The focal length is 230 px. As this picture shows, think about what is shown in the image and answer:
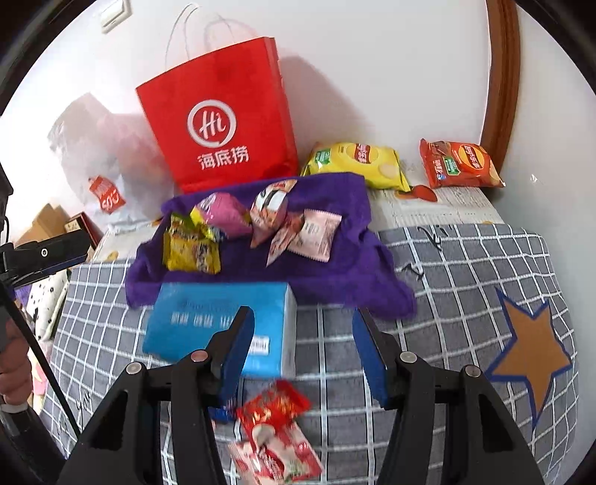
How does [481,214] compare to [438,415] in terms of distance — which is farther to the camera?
[481,214]

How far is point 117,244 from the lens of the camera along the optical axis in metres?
0.39

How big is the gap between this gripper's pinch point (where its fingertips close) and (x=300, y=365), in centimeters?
11.5

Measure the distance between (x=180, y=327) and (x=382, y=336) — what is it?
0.19 m

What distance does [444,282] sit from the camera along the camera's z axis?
242mm

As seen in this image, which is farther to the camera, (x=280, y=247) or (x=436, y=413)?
(x=280, y=247)

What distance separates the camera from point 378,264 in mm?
235

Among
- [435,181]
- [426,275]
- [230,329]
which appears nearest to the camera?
[230,329]

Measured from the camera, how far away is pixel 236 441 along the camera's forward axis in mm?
163

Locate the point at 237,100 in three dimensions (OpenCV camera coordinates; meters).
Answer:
(-0.094, -0.223, 0.270)

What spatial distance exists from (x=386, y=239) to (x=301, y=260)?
0.387ft

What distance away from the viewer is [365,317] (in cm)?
10.4

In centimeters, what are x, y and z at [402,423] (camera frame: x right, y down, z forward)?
(2.7, 4.6, 4.6)

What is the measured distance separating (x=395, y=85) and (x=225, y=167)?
1.193 ft

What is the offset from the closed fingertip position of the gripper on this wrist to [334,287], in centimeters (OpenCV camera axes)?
(3.1, -0.2, 10.1)

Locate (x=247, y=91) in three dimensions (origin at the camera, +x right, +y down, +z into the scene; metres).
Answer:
(-0.079, -0.230, 0.259)

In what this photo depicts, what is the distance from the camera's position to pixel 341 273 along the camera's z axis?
268 millimetres

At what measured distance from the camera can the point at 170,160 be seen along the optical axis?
1.137ft

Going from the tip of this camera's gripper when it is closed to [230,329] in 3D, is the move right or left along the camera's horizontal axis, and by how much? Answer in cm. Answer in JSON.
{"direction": "left", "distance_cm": 3.3}

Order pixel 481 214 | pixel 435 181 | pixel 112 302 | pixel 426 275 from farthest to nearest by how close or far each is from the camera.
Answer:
pixel 435 181 > pixel 481 214 > pixel 112 302 > pixel 426 275

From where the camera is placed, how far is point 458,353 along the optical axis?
18.5 centimetres

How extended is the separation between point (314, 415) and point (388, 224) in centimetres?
27.2

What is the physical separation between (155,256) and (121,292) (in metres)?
0.10

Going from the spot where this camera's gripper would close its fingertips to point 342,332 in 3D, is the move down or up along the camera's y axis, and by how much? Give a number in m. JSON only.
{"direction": "down", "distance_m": 0.046}

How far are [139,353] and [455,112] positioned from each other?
0.72 meters

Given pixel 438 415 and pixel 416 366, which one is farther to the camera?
pixel 438 415

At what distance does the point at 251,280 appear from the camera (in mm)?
280
